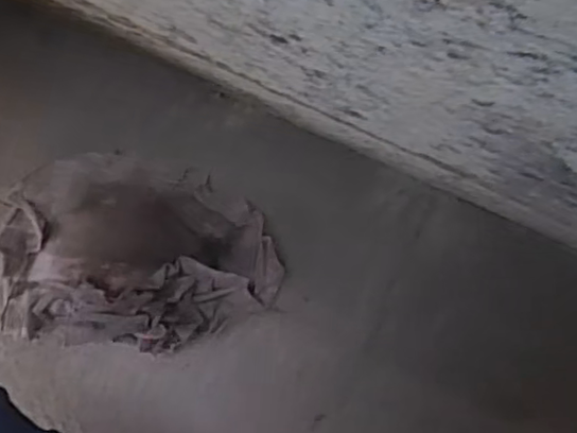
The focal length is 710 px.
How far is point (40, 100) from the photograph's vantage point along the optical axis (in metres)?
0.441

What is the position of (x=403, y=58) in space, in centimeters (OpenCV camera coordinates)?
(3.4, -4.6, 20.6)

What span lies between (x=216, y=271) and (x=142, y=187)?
7.0cm

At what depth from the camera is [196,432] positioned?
0.466 meters

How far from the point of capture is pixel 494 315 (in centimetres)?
54.6

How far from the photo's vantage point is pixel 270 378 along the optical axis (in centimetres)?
47.4

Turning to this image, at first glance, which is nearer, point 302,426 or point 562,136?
point 562,136

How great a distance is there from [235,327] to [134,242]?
8.6cm

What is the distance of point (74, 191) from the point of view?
1.393ft

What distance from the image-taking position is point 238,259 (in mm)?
444

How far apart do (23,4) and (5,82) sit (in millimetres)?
49

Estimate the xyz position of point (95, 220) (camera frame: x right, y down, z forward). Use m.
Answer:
(-0.120, 0.002, 0.441)

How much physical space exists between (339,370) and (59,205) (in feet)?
0.697

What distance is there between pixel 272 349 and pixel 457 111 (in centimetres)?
27.1

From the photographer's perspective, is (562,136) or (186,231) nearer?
(562,136)

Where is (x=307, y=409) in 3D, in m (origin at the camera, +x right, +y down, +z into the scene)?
(0.012, 0.129, 0.478)

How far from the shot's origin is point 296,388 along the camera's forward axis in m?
0.477

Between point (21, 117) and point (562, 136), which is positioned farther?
point (21, 117)

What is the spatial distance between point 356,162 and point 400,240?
60 millimetres

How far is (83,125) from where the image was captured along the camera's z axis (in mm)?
443

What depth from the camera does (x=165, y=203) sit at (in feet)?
1.449
